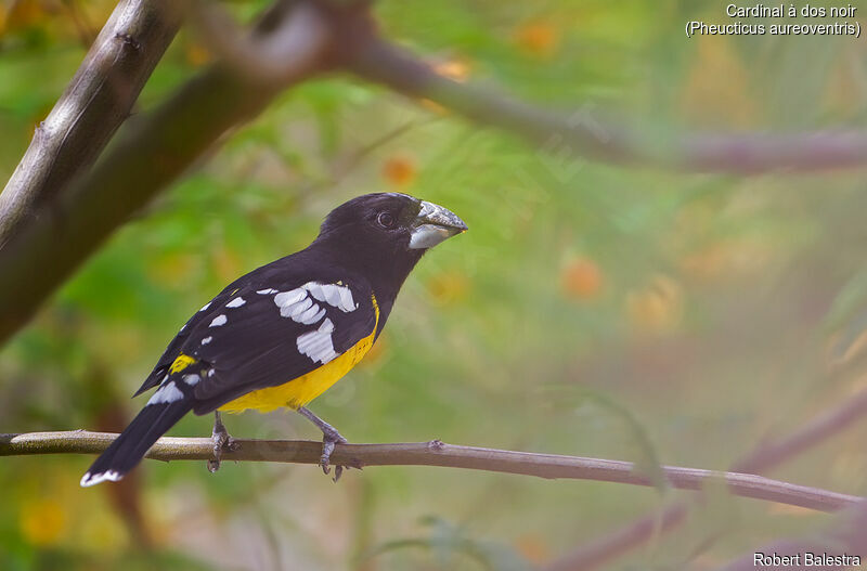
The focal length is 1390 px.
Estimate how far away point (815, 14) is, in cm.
66.6
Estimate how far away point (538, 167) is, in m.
0.79
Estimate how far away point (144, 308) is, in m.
0.84
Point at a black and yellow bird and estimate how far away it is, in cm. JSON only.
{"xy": [286, 326], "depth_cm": 59.8}
